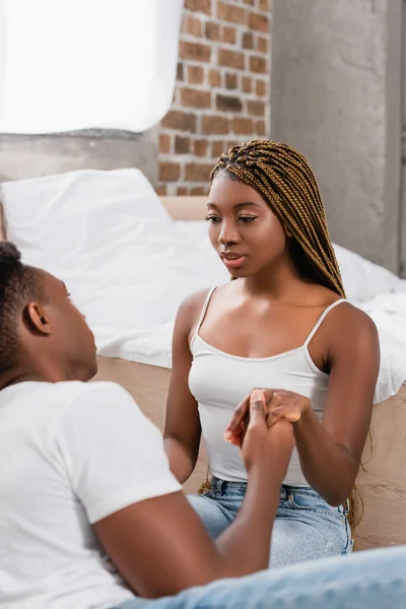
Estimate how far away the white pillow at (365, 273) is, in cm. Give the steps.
Endpoints: (335, 255), (405, 291)
Real size ≈ 24.3 cm
Size in pixels = √((405 - 335)² + (291 - 255)²) = 79 px
Focal length ≈ 900 px
Depth = focal length · real size / size in pixels = 900 · 24.3 / 79 = 276.8 cm
